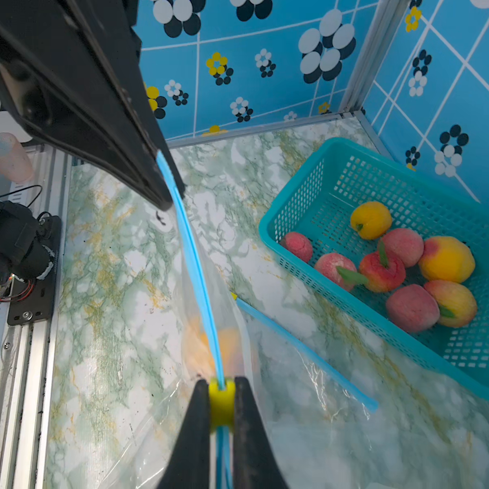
the pink fruit at pixel column 413, row 308 side relative to gripper (left/right) = right
the peach at pixel column 296, row 241 left/right from fingers (centimeters; count right as positive) = 14.3
the pink fruit at pixel column 413, row 308 depth from viewpoint (centimeters) = 40.1
